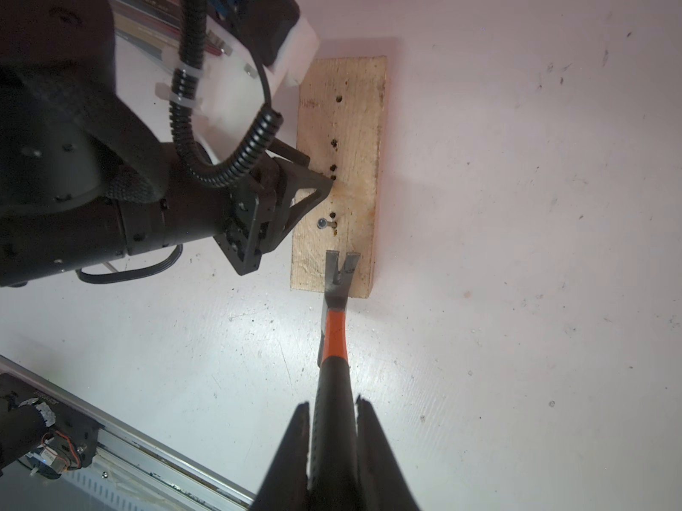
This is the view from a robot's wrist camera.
| the nail near (321,223) camera distance | 27.5cm |
| farther from lens, point (76,447) or point (570,234) | point (76,447) |
| distance the wooden board near (356,132) to point (85,73) | 20.4cm |
| point (250,242) range from camera | 18.4cm |
| depth reading for the wooden board near (356,132) | 25.9cm |
| lens-to-point (85,73) distance | 8.4cm |
| point (487,389) distance from lens | 29.6cm |
| point (467,360) observed depth | 29.7cm |
